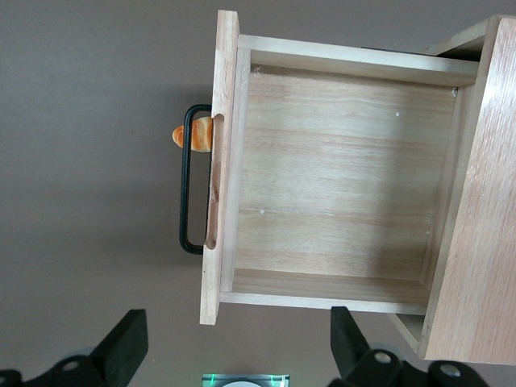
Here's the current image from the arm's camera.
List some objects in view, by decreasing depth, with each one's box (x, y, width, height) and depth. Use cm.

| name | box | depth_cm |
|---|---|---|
| orange bread roll | [173, 117, 40, 35] | 55.9 |
| wooden drawer cabinet | [201, 11, 315, 353] | 40.4 |

